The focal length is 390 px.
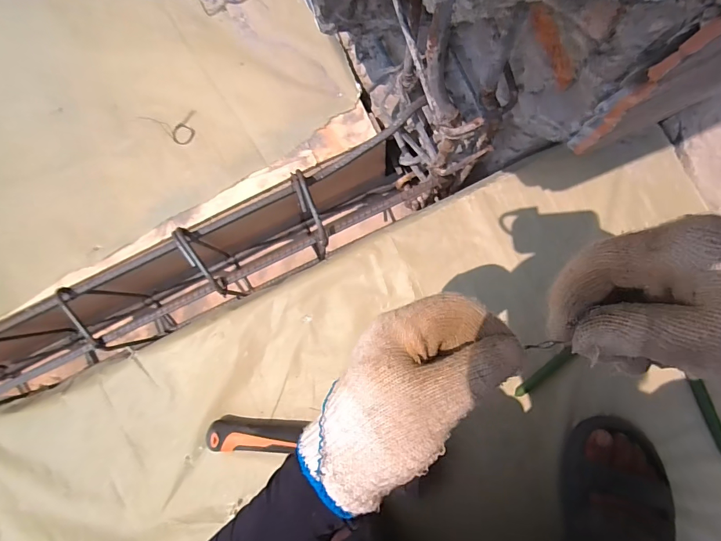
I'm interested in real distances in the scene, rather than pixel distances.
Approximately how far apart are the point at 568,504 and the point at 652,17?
0.49 m

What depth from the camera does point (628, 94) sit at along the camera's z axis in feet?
0.78

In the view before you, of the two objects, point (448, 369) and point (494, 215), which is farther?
point (494, 215)

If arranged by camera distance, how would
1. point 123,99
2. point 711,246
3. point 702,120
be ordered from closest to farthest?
point 711,246
point 702,120
point 123,99

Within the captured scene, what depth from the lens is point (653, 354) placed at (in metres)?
0.19

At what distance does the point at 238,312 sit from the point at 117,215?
0.23 m

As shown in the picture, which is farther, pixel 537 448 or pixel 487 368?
pixel 537 448

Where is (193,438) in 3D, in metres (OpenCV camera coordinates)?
(-0.231, 0.231, 0.539)

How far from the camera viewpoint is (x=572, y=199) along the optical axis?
526 millimetres

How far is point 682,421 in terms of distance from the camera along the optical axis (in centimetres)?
49.0

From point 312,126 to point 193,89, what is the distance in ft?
0.59

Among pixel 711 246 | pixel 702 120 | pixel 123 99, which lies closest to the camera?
pixel 711 246

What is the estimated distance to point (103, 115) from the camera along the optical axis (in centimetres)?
56.5

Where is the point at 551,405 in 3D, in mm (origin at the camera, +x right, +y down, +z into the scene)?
(248, 175, 508)

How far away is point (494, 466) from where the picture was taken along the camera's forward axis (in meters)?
0.50

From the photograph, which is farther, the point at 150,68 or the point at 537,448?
the point at 150,68

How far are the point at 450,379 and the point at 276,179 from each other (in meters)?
0.42

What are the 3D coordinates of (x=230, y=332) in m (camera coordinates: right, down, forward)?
(-0.182, 0.086, 0.548)

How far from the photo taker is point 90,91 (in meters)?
0.56

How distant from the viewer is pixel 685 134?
0.51 meters

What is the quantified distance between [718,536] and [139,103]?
0.94 m

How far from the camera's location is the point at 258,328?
54.1 cm

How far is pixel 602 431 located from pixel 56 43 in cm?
90.6
